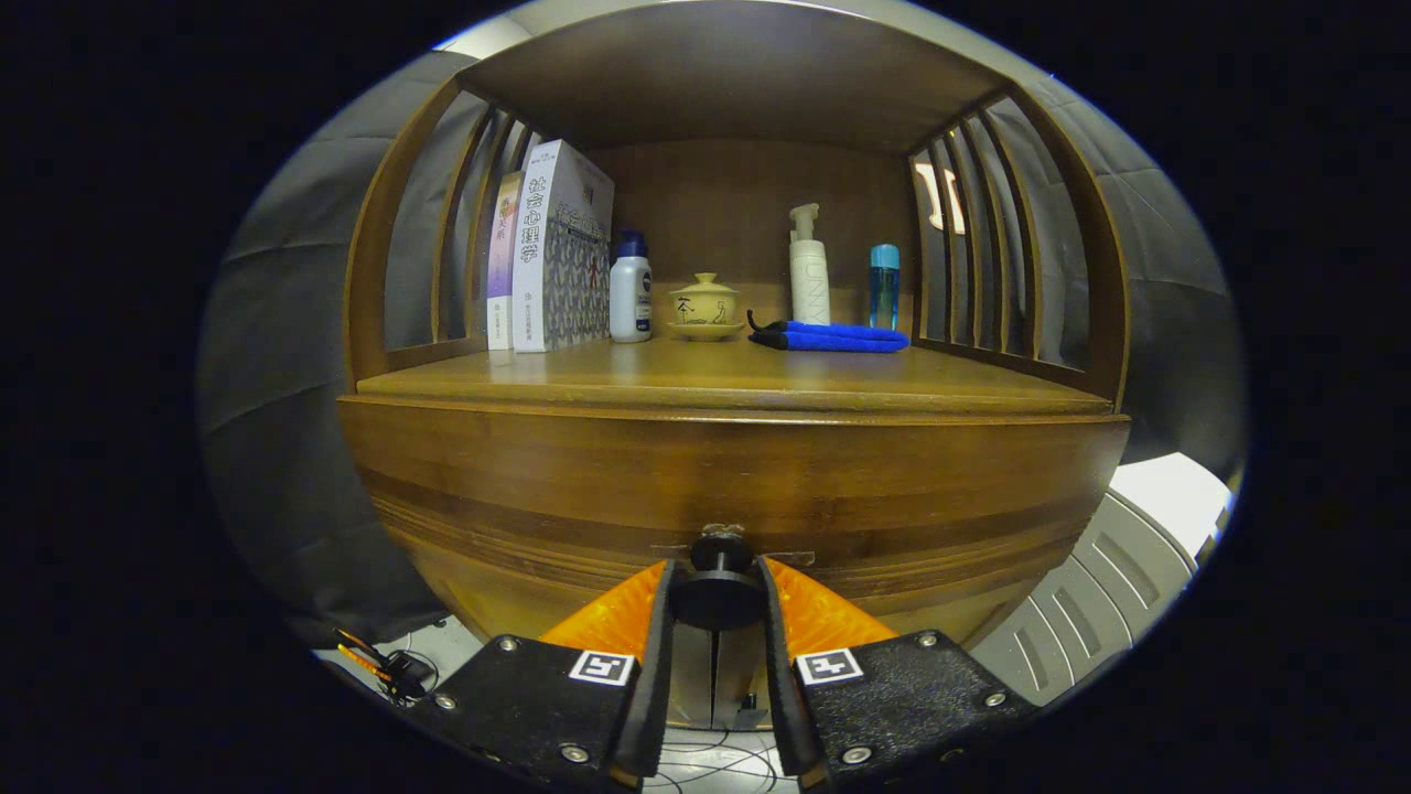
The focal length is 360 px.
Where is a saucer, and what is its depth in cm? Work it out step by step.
Location: (708, 333)
Edge pixels: (675, 331), (738, 331)
Size in the image = 738 - 675 = 63 px
Real size ≈ 6.6 cm
Distance = focal length * real size / size in the image = 360 * 6.6 / 63 = 37.7 cm
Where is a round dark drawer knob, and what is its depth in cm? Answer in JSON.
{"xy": [718, 597], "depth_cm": 11.4}
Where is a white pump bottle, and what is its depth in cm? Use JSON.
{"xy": [808, 270], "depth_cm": 37.2}
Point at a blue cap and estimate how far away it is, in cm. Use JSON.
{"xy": [633, 246], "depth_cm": 33.3}
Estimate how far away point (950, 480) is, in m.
0.146
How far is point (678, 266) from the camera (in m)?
0.457
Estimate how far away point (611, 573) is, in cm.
16.9
